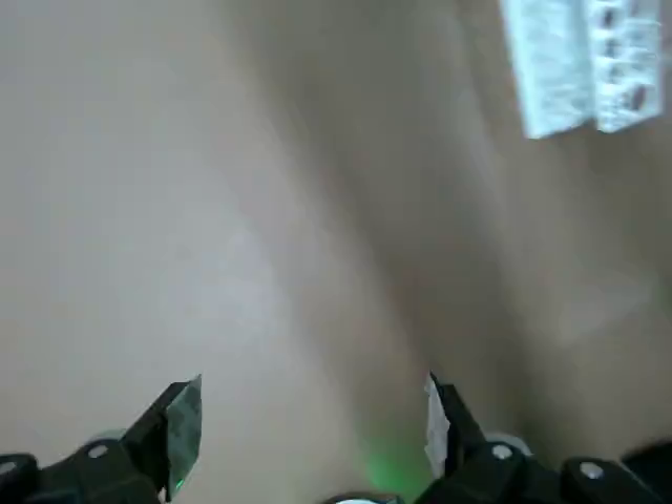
1. Please report the distance between the lens and the spot at (177, 207). Answer in mm. A rough figure will do. Don't use digits.
Four hundred ninety-three millimetres.
2. Please report the distance between the lens and the spot at (450, 91). Answer in mm. A rough figure will do. Don't use digits.
Five hundred twenty millimetres.
3. Please report the distance between the lens and the spot at (192, 407). Answer in mm. A rough figure will do. Don't use digits.
One hundred thirty-nine millimetres.
